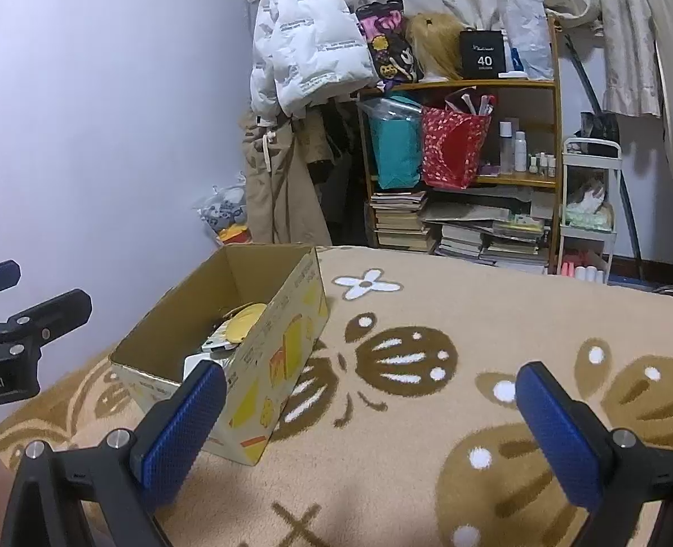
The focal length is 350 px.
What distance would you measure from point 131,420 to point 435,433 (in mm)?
334

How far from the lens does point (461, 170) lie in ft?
3.156

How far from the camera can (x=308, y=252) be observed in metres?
0.400

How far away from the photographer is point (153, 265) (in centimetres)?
121.7

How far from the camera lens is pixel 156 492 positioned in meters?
0.062

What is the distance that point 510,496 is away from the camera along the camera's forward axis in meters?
0.204

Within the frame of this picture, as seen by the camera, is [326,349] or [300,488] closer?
[300,488]

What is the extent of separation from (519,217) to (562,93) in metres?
0.513

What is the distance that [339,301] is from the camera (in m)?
0.496

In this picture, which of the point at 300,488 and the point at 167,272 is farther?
the point at 167,272

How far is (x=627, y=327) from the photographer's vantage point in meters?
0.319

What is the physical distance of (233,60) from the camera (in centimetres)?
127.8

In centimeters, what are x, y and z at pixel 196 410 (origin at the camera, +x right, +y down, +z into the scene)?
(-4.1, 3.9, 8.9)

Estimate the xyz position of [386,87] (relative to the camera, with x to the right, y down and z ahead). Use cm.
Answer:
(15.4, -61.4, 102.1)

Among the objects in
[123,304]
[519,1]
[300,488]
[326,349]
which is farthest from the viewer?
[123,304]

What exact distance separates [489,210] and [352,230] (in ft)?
1.823

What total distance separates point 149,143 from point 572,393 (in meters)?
1.395
